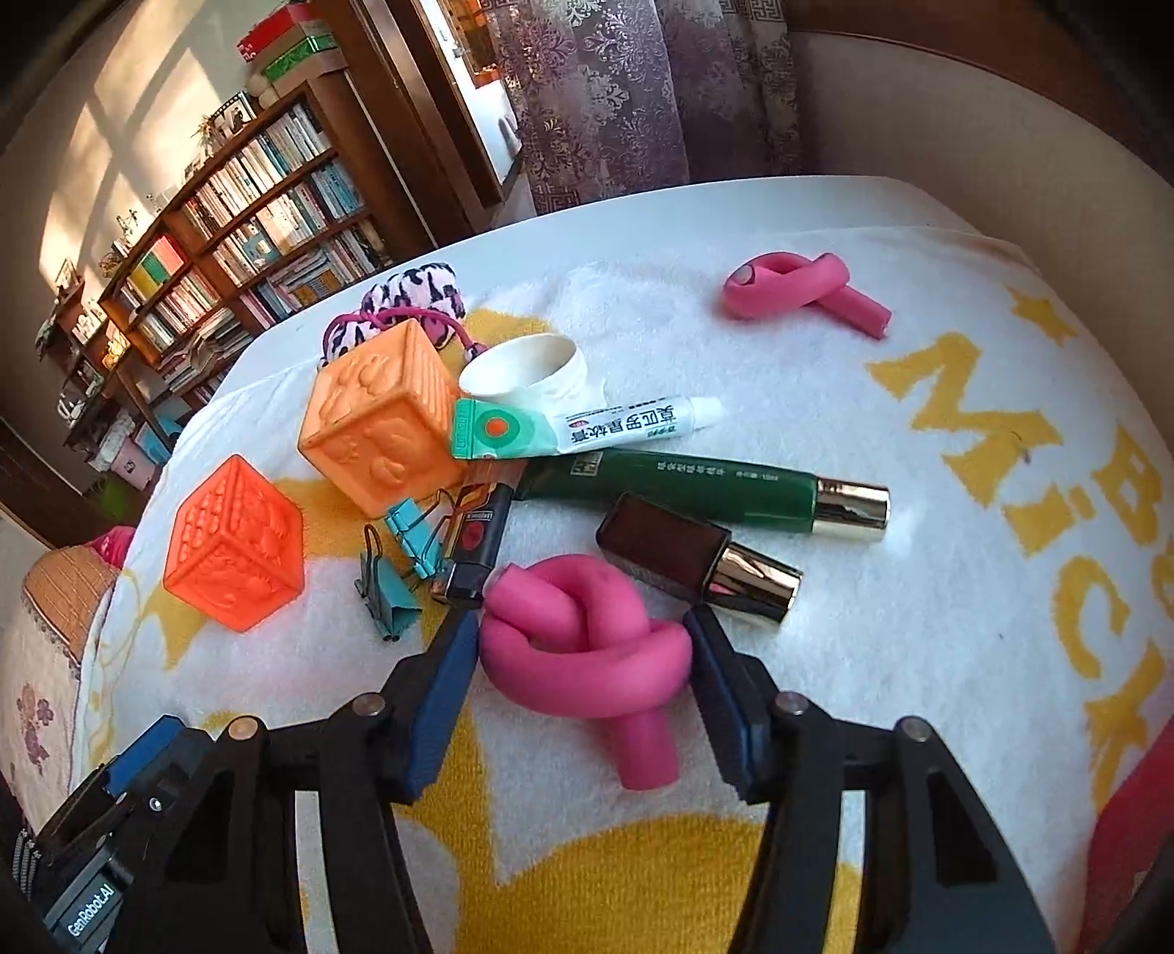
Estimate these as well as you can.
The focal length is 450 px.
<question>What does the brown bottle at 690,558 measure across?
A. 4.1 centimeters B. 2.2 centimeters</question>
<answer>B.</answer>
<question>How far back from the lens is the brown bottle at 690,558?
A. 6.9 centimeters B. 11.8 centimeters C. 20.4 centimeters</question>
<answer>B.</answer>
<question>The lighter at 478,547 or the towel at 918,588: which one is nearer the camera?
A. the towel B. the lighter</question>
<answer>A.</answer>
